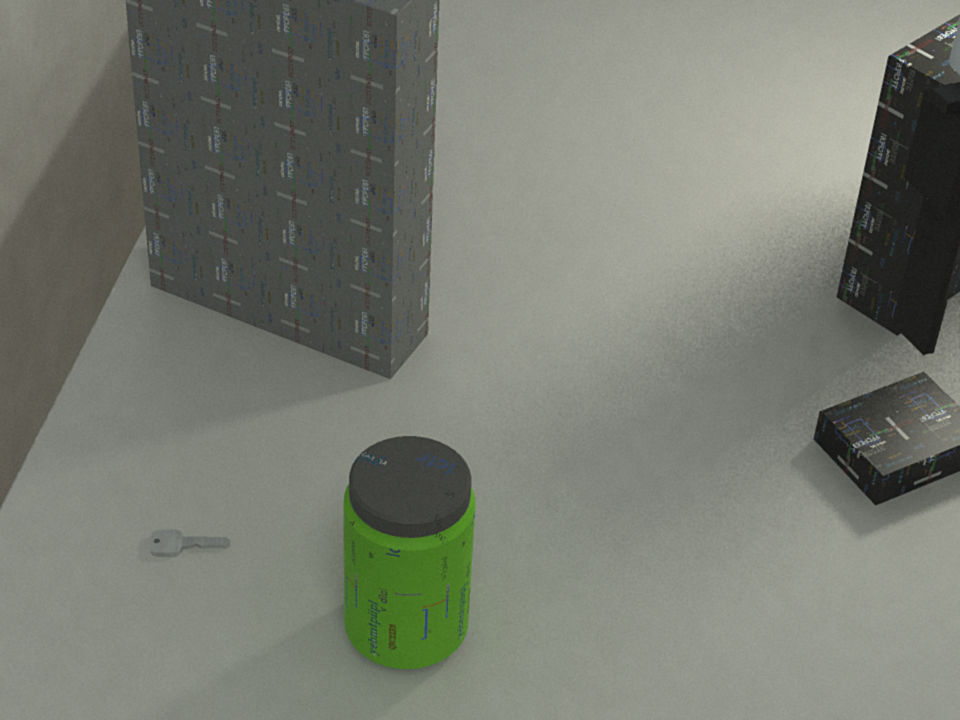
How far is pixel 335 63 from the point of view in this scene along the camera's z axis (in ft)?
3.968

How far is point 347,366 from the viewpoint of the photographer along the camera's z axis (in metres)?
1.368

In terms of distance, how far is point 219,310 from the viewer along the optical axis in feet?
4.596

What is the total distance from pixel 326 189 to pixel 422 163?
6.4 cm

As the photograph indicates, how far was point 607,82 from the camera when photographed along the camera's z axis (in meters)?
1.634

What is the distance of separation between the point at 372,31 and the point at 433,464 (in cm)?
26.2

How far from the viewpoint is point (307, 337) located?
1374 millimetres

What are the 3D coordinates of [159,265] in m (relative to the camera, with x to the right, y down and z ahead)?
(-0.225, -0.066, 1.402)

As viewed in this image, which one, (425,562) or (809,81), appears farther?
(809,81)

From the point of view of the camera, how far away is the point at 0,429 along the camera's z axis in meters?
1.620

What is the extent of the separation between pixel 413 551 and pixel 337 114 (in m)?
0.294

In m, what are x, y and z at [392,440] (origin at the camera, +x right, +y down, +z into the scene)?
(-0.050, 0.046, 1.134)

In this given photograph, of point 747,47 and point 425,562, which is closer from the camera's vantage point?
point 425,562

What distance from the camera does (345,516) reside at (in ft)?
3.676

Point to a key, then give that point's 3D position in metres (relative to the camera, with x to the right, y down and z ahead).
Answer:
(177,542), at (-0.187, 0.113, 1.238)

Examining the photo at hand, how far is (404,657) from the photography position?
1.162 m

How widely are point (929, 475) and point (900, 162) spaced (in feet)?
0.692

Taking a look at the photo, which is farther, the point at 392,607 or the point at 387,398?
the point at 387,398
